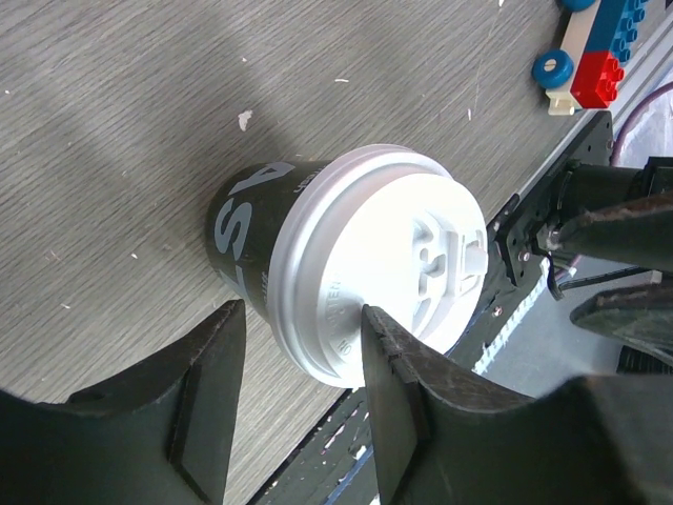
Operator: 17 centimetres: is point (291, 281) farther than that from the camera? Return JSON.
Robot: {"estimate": false}
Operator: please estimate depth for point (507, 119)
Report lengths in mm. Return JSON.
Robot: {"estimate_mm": 368}
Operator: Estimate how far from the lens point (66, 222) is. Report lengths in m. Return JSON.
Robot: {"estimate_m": 0.177}
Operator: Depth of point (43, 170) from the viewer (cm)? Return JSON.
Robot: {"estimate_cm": 16.8}
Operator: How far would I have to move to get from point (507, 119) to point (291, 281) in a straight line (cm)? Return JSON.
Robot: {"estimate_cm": 29.8}
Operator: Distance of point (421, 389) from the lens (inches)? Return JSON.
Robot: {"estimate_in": 3.0}
